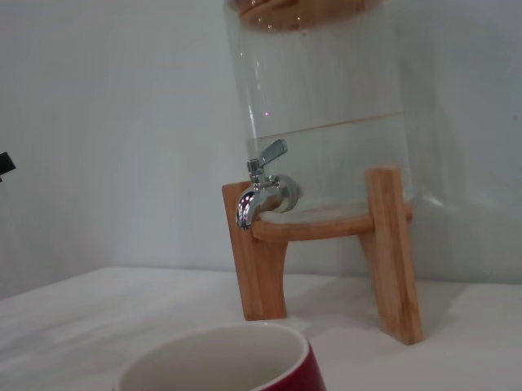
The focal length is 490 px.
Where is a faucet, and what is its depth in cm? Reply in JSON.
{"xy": [276, 191], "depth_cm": 41.5}
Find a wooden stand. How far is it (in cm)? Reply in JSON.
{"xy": [259, 246], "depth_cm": 48.2}
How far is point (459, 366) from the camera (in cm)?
34.4
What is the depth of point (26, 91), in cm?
101.1
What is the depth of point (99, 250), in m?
0.955
